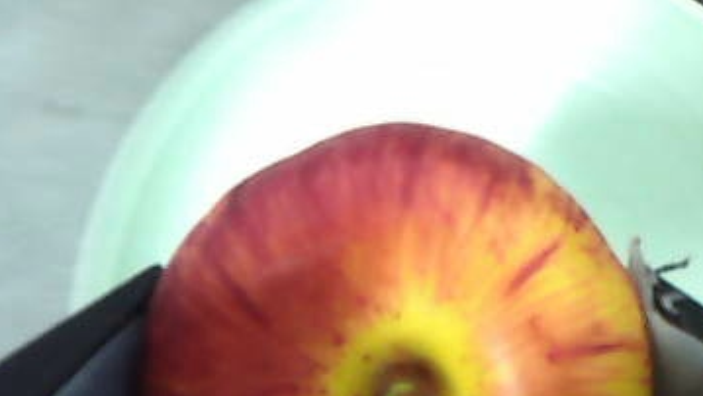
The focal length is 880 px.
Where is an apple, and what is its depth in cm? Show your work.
Position in the image: (398, 328)
Edges: (145, 358), (649, 358)
Apparent span = 649 − 145 = 504 px
True span ≈ 6.3 cm
Distance from the camera = focal length × true span / apparent span = 880 × 6.3 / 504 = 11.0 cm
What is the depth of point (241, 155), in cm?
25.8
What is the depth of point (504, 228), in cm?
10.8
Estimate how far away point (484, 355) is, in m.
0.103
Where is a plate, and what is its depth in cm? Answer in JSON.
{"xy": [547, 49], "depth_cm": 25.0}
